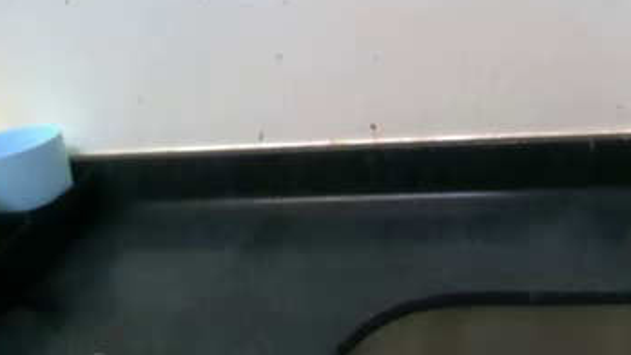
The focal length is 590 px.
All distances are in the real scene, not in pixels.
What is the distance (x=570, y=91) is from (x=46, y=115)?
0.51 meters

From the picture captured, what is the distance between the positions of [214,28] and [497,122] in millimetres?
270

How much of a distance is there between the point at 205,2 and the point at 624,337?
1.431 feet

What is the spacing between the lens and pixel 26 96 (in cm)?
63.6

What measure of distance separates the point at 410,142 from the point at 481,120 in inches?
2.69

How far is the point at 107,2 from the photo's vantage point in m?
0.57

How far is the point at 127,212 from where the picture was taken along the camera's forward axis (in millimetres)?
592

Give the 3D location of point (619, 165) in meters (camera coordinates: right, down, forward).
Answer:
(0.265, -0.011, 0.484)

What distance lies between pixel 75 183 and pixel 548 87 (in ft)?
1.47

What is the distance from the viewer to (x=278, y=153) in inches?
22.40

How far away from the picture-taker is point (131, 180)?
24.12 inches

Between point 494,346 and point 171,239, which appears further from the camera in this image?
point 171,239

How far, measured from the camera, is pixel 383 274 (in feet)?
1.40

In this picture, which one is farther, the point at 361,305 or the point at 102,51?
the point at 102,51

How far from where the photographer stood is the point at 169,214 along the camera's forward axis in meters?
0.57

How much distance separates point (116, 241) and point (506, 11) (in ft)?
1.28

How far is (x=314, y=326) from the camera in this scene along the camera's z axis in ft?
1.27

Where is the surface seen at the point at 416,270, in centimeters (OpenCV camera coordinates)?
(7.3, 6.8, 42.2)

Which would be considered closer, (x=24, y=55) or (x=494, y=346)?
(x=494, y=346)

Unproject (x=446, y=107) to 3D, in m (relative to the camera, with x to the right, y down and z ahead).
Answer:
(0.121, -0.064, 0.535)

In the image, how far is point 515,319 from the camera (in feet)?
1.20
